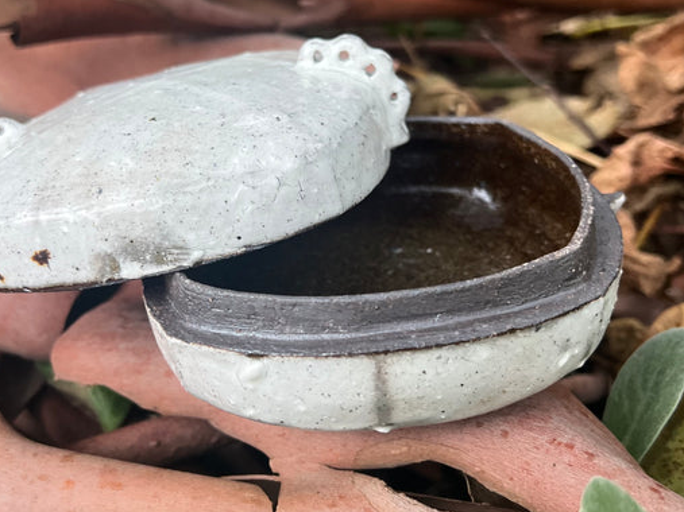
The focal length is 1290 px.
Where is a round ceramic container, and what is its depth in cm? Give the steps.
Pixel: (408, 293)
Edges: (177, 369), (614, 224)
Apparent span = sqrt((614 - 177)^2 + (369 - 224)^2) = 460 px
True span: about 10.6 cm
Distance from the camera = focal length * true span / apparent span = 1290 * 10.6 / 460 = 29.7 cm
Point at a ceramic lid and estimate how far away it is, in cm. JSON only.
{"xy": [176, 169], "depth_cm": 29.2}
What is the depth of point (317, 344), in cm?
28.5
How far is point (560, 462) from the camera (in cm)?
30.4
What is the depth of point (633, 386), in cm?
33.8
